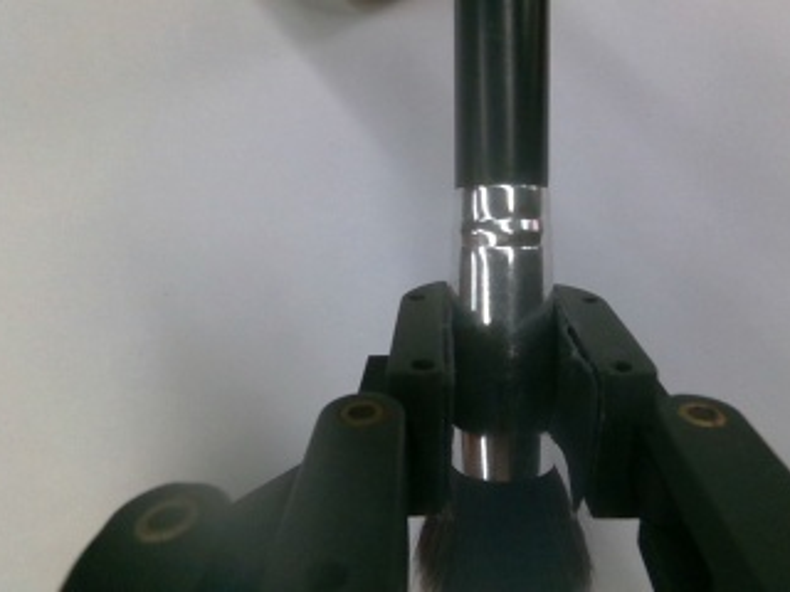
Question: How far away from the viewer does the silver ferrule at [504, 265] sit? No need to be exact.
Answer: 8 centimetres

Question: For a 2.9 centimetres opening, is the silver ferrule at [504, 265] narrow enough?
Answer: yes

